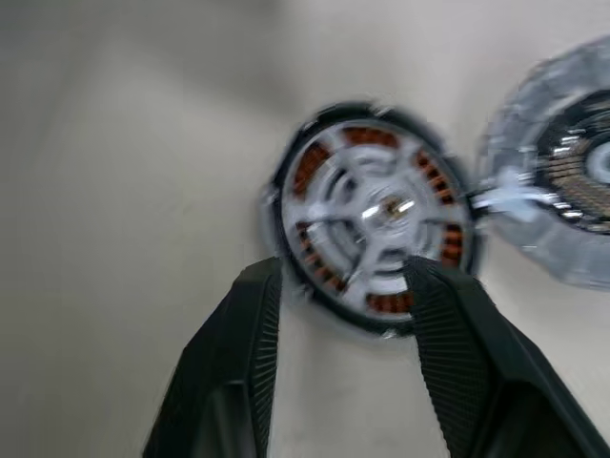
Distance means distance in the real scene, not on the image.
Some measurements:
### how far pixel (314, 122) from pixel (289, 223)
~4.4 cm

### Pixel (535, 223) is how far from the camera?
~15.1 cm

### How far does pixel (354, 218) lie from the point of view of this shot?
~14.7 cm

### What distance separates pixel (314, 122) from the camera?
~15.3 cm

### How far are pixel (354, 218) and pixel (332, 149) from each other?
~3.0 cm

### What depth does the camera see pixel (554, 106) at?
~15.2 cm

